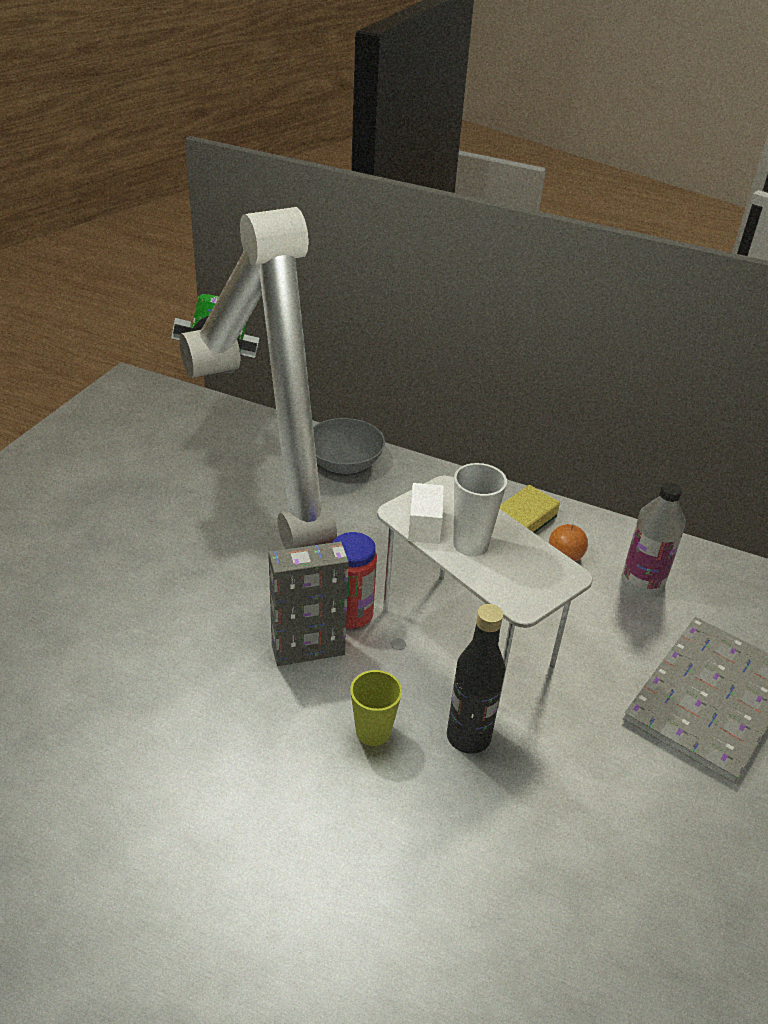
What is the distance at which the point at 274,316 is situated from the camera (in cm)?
121.8

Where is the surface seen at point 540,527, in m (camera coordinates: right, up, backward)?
(0.263, -0.026, -1.588)

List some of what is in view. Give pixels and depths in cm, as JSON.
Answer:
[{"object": "book", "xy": [707, 699], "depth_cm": 130.7}, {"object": "bottle", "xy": [477, 685], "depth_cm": 114.8}]

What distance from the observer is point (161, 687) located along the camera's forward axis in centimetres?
129.1

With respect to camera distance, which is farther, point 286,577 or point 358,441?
point 358,441

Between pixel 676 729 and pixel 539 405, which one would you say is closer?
pixel 676 729

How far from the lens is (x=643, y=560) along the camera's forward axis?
1.443m

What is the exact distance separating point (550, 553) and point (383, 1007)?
1.914ft

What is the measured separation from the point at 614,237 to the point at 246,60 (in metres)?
3.228

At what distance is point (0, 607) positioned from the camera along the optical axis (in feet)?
4.561

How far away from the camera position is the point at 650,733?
4.175 ft

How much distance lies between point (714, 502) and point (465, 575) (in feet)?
2.887

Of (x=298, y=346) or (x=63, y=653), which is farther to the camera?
(x=63, y=653)

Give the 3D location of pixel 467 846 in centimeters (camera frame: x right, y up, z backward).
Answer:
(10.0, -40.0, -113.0)

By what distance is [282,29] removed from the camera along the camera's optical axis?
14.359 feet

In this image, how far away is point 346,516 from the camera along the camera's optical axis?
1.592 meters

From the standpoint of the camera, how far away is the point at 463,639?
138.9 cm

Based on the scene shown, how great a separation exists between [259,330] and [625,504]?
89.2cm
